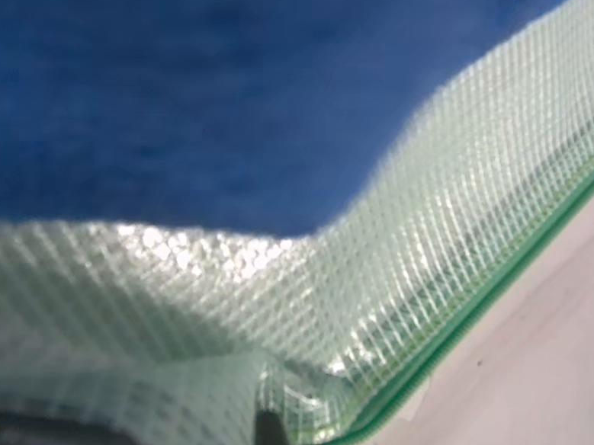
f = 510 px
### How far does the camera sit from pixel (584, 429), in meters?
Around 0.220 m.

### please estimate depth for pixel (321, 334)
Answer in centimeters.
Somewhere near 10.8 cm.

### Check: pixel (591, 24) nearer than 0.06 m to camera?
nope

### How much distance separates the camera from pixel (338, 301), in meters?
That's 0.108 m.

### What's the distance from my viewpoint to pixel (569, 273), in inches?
About 6.6 in from the camera.

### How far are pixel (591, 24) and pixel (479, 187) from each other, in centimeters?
Approximately 4.5 cm.

